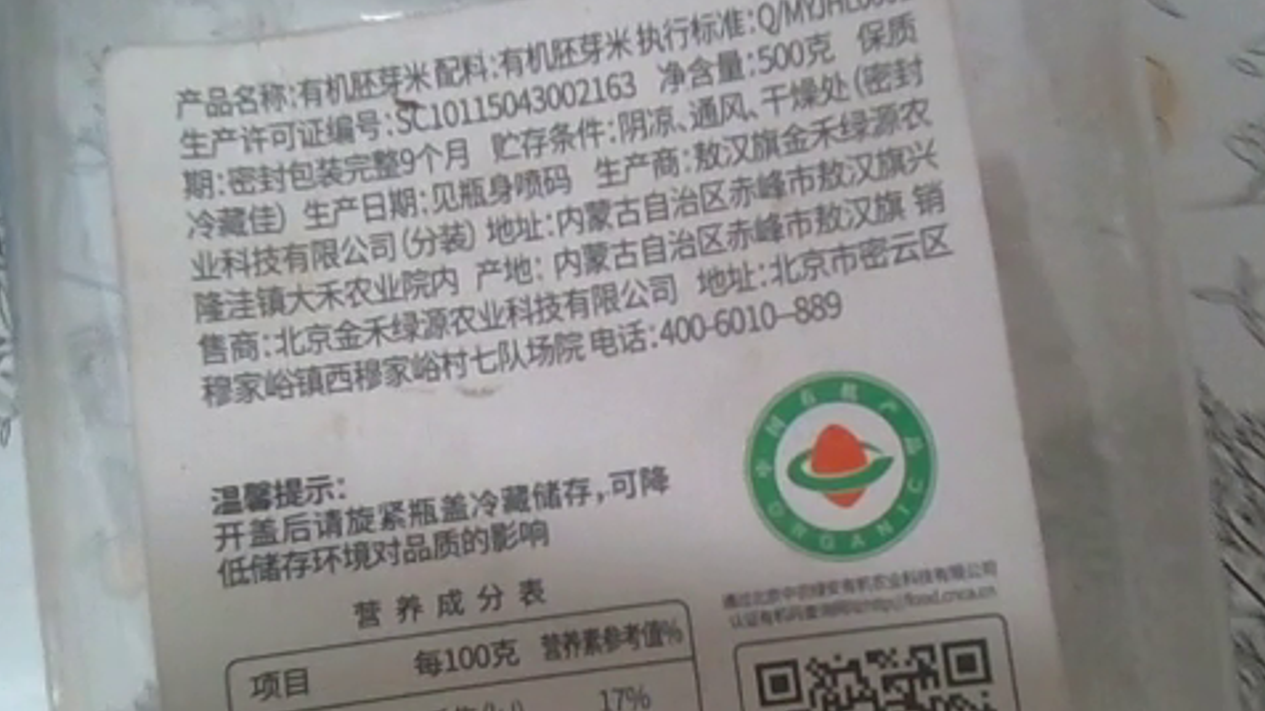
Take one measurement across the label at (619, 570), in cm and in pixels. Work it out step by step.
True span: about 5.9 cm
Edge pixels: (159, 643), (1034, 506)
Apparent span = sqrt((1034 - 159)^2 + (643 - 506)^2) = 886 px
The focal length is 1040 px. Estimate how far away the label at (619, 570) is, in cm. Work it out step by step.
Distance = focal length * true span / apparent span = 1040 * 5.9 / 886 = 6.9 cm
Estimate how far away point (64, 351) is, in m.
0.154
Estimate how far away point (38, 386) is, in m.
0.153
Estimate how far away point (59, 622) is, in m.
0.147
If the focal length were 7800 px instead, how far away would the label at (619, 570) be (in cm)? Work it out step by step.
Distance = focal length * true span / apparent span = 7800 * 5.9 / 886 = 51.9 cm
